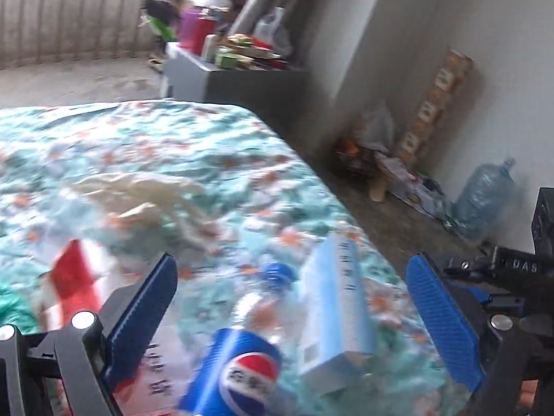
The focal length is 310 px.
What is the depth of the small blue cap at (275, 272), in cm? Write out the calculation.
Real size ≈ 3.2 cm
Edge pixels: (267, 265), (289, 286)
Size in the image = √((289 - 267)² + (286 - 265)²) = 30 px
Depth = focal length × real size / size in the image = 310 × 3.2 / 30 = 33.1 cm
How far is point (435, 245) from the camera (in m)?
1.351
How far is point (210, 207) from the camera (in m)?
0.400
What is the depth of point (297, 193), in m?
0.466
